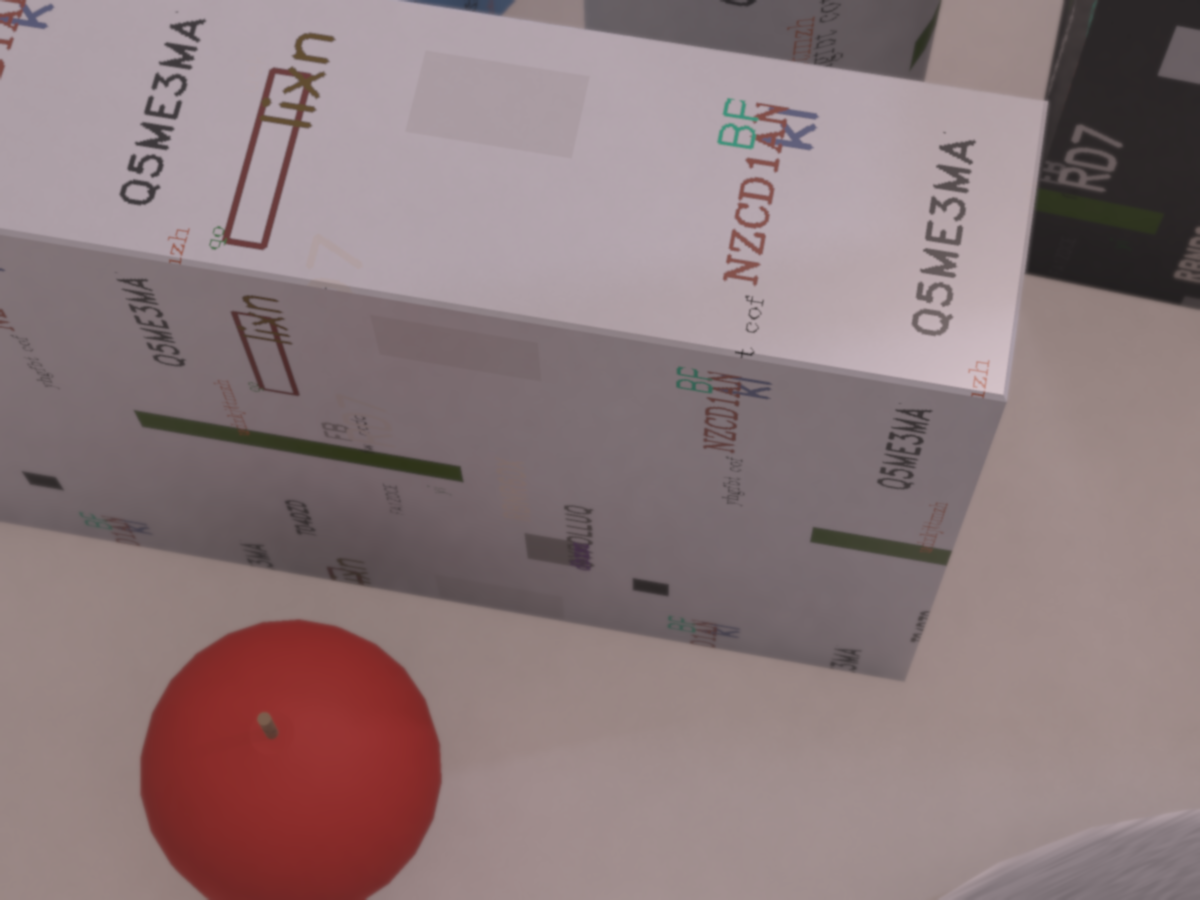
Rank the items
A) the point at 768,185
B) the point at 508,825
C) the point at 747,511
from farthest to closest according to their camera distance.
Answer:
the point at 508,825
the point at 747,511
the point at 768,185

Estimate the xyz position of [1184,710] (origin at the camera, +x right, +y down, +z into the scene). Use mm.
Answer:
(125, 56, 508)

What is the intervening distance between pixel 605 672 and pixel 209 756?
3.85 inches

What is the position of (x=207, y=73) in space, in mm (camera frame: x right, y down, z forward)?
(-65, -62, 391)

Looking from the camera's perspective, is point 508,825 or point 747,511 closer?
point 747,511

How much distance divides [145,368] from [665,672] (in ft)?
0.475

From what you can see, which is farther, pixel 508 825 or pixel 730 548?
pixel 508 825

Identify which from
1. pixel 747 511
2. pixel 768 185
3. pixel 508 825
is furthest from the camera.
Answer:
pixel 508 825

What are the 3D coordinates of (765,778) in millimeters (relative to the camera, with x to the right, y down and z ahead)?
(35, 70, 503)

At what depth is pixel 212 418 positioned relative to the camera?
44.1 cm

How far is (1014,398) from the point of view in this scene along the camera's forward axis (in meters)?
0.535

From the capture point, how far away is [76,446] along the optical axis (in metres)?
0.470

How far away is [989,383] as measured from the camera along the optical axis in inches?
14.49

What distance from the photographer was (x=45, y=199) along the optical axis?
383 millimetres

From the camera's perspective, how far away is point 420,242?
37.9cm

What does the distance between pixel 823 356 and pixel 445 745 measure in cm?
17.2

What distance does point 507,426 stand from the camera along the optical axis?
1.367ft

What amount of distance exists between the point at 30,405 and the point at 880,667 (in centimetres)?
18.5

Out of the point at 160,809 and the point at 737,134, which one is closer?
the point at 737,134

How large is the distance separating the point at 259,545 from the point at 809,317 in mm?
176

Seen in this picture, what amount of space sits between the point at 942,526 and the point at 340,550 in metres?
0.140

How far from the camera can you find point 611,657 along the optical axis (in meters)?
0.514

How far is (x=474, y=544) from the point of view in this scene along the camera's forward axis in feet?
1.573
